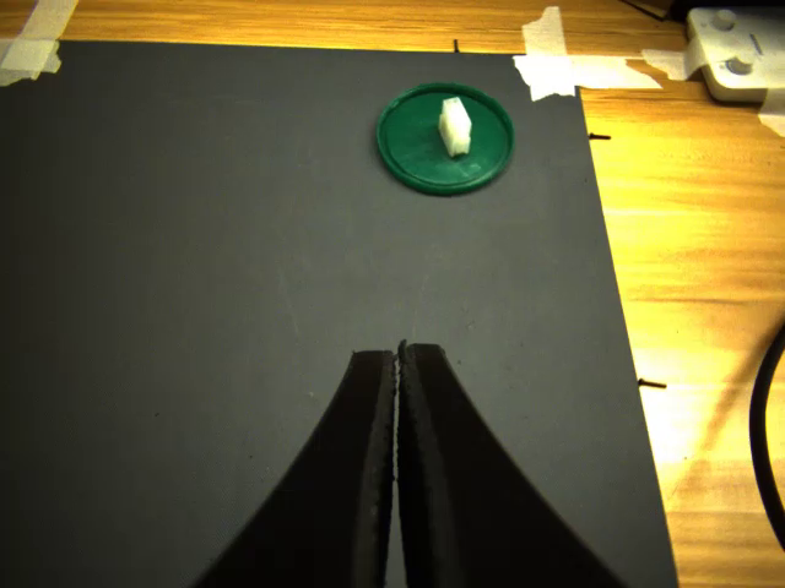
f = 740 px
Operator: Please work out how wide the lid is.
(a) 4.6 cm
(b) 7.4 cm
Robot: b
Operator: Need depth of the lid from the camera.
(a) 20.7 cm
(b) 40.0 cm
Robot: b
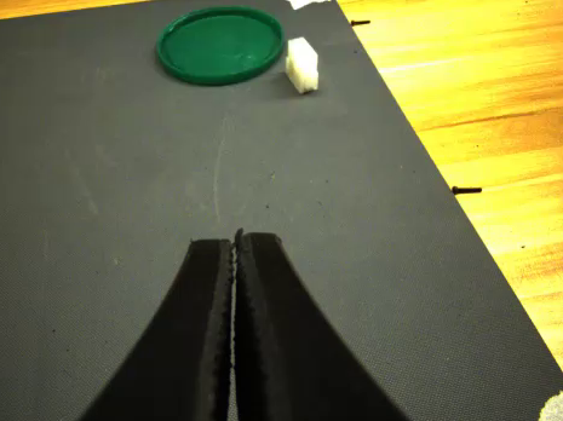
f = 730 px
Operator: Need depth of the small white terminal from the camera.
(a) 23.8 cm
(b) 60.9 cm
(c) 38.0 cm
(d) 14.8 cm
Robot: c
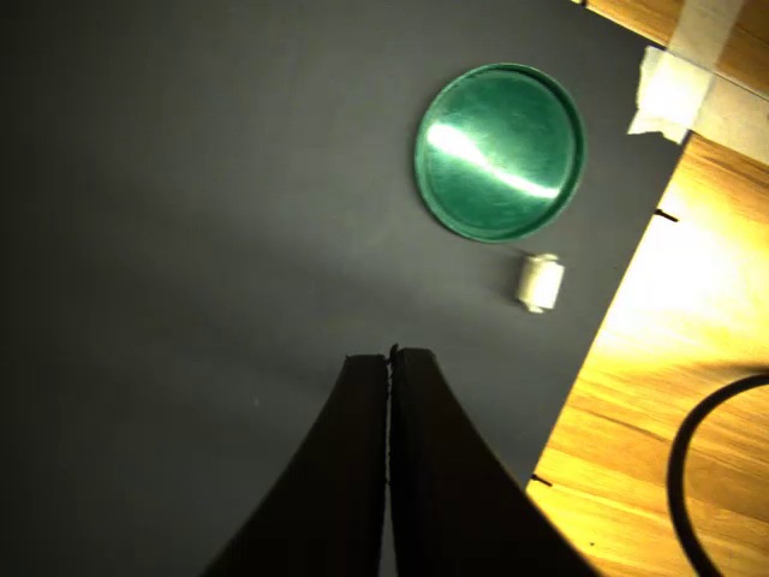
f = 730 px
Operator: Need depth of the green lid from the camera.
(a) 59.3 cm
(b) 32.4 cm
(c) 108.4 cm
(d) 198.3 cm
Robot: b
